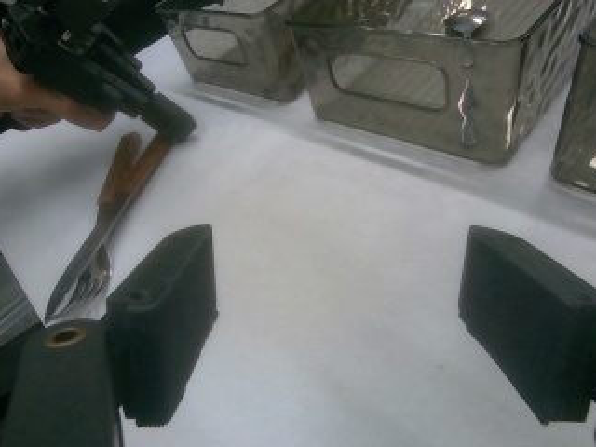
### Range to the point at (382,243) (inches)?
8.7 in

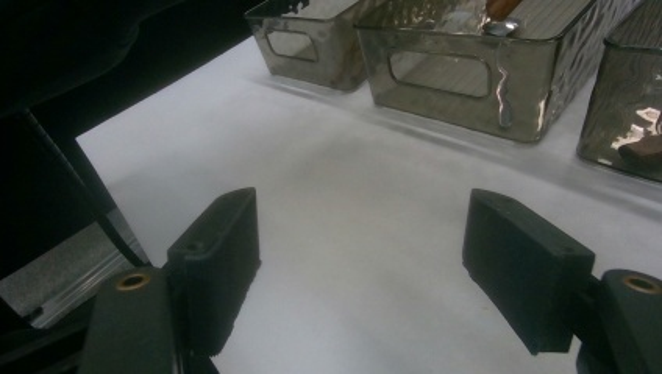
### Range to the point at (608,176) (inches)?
8.0 in

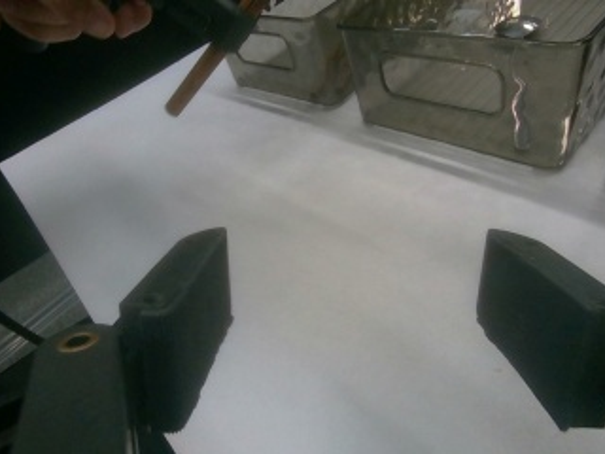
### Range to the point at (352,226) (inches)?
9.8 in

